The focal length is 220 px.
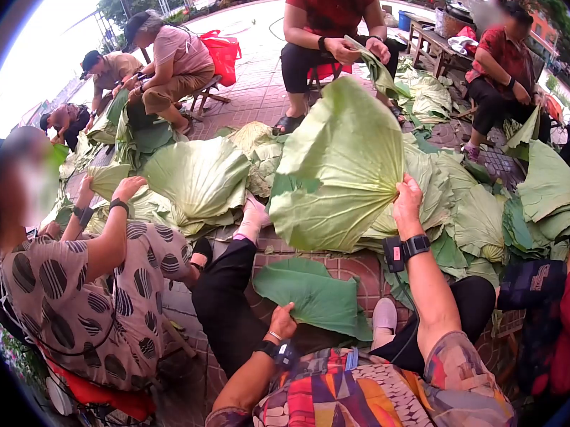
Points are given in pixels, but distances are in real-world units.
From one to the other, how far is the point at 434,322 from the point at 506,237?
2.249ft

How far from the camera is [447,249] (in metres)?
0.618

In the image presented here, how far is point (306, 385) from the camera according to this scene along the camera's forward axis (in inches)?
9.85

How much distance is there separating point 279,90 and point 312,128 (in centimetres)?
103.0

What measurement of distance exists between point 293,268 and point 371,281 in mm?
278

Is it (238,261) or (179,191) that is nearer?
(238,261)

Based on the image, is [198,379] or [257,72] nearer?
[198,379]

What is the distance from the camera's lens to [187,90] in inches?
40.71

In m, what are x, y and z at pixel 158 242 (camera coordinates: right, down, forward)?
(-0.336, 0.075, 0.504)

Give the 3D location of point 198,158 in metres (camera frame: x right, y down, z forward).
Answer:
(-0.383, -0.240, 0.884)

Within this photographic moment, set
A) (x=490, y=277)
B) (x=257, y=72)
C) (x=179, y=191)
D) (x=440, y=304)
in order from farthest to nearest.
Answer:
(x=257, y=72), (x=179, y=191), (x=490, y=277), (x=440, y=304)

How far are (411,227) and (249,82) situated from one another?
1.588 meters

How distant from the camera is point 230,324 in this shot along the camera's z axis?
45.4 centimetres

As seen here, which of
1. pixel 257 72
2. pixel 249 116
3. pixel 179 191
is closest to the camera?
pixel 179 191

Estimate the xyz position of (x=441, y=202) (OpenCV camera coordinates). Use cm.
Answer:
(56.9, -3.9, 64.8)

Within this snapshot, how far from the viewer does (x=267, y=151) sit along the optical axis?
0.946 metres

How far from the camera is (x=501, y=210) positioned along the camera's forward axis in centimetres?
61.8

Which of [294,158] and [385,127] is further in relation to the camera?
[294,158]

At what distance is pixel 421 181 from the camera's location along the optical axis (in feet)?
2.179

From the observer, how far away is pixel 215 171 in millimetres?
842

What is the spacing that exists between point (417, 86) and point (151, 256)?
5.763ft

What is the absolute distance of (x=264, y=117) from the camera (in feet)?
3.971

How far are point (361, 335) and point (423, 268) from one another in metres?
0.326
